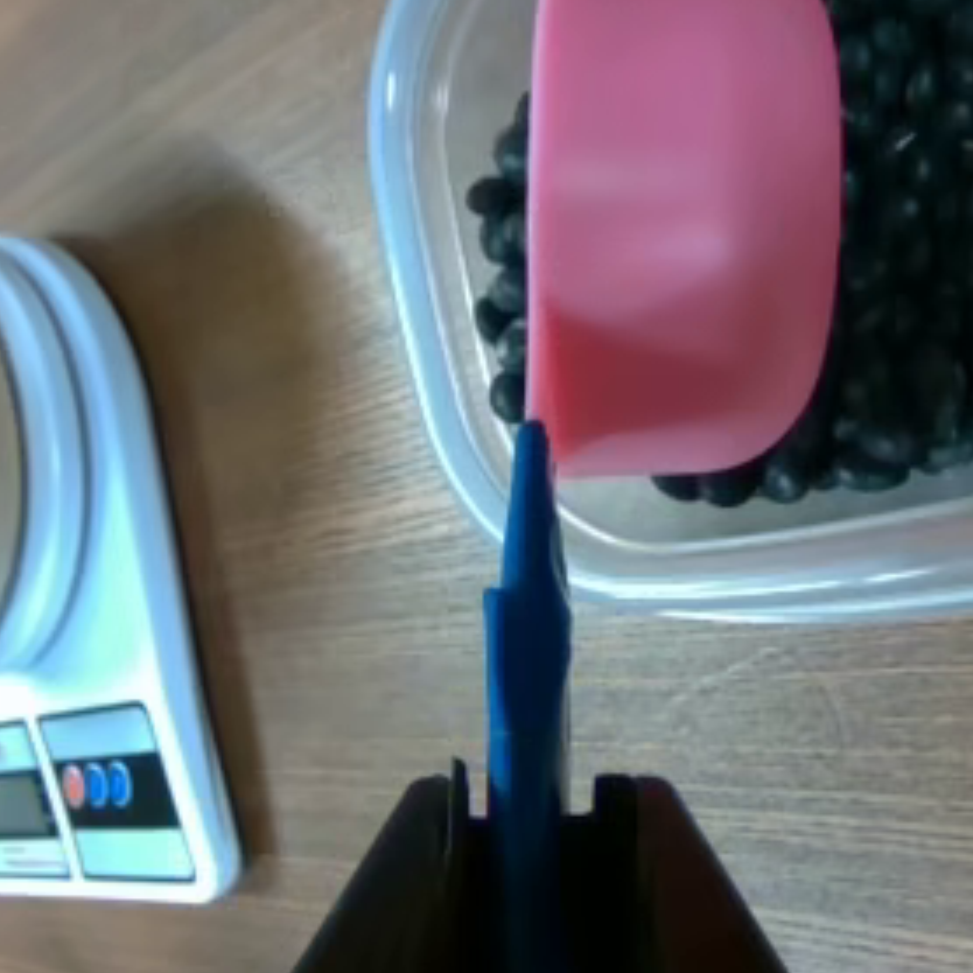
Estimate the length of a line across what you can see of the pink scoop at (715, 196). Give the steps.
Actual span ≈ 3.5 cm
Edge pixels: (530, 196), (838, 196)
Span in pixels = 838 - 530 = 308 px
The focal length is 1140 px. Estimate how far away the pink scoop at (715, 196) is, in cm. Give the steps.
Distance from the camera = focal length * actual span / span in pixels = 1140 * 3.5 / 308 = 13.0 cm
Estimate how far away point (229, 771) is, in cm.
34.0
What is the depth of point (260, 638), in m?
0.327
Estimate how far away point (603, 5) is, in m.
0.127
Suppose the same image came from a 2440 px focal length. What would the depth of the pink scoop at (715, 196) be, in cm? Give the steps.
Distance from the camera = focal length * actual span / span in pixels = 2440 * 3.5 / 308 = 27.7 cm
